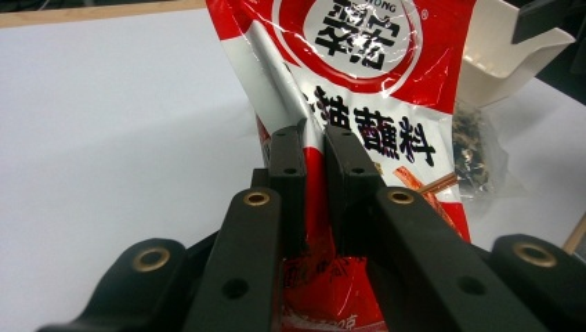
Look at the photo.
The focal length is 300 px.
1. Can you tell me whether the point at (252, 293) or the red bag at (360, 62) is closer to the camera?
the point at (252, 293)
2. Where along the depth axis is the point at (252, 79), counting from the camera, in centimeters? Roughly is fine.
around 13 centimeters
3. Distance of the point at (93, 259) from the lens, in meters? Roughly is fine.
around 0.19 meters
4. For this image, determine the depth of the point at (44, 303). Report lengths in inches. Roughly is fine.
around 7 inches
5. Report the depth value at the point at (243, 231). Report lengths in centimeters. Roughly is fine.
around 6 centimeters
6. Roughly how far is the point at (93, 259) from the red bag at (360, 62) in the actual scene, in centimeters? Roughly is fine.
around 20 centimeters
